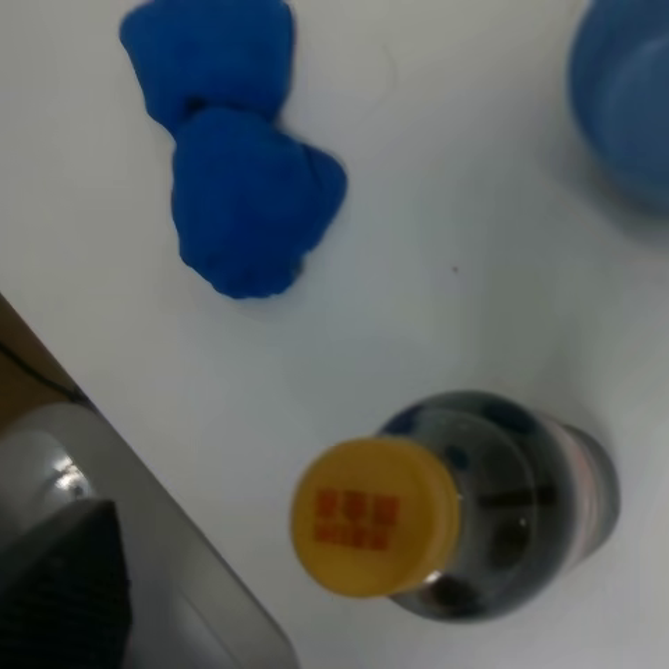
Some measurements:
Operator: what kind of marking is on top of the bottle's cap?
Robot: red printed characters
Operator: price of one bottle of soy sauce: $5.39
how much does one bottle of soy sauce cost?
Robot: one bottle of soy sauce costs $5.39.
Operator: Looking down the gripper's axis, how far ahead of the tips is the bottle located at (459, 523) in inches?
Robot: approximately 1.8 in
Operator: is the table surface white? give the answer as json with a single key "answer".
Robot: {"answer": "yes"}
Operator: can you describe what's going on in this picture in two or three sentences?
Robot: a white surface is seen from above, with a dark, capped bottle, a lumpy blue item and part of a round blue container on it. a grey metallic piece and something black show at the lower left, next to a bit of brown background. the picture is a little blurry.
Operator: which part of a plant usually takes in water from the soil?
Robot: the roots usually take in water from the soil.
